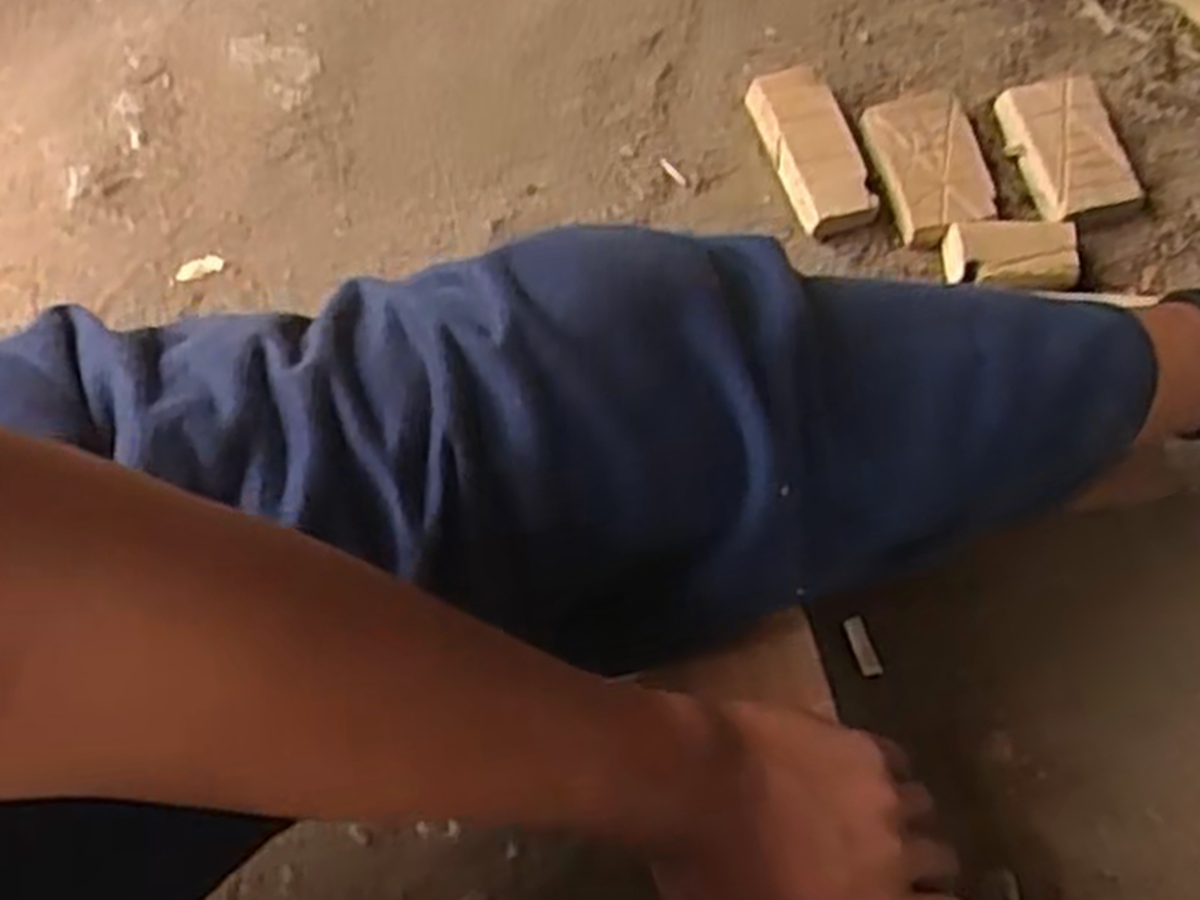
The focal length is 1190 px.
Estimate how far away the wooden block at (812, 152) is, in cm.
69.7
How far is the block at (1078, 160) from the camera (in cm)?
70.8
